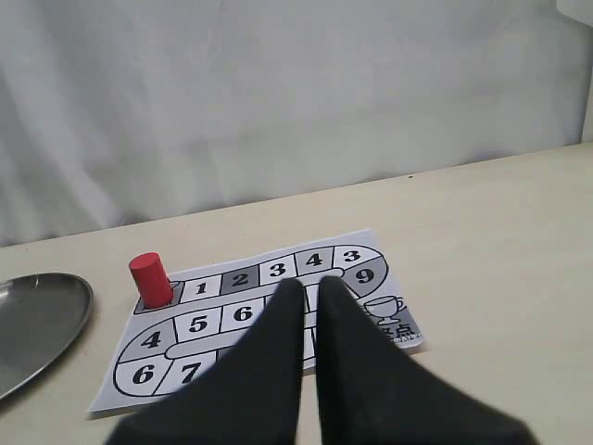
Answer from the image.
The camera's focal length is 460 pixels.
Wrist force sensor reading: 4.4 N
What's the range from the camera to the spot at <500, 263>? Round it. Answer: Around 0.47 metres.
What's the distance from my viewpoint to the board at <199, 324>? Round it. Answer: Around 0.48 metres.
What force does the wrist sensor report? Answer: The wrist sensor reports a force of 4.4 N.
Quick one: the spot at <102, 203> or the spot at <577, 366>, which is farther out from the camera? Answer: The spot at <102, 203>.
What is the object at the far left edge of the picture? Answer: A round, grey metallic dish or pan
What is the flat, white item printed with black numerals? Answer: It is a mat or board marked with numbered spaces.
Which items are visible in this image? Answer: A numbered mat, a red cylinder, a round metal object, a table and gripper fingers
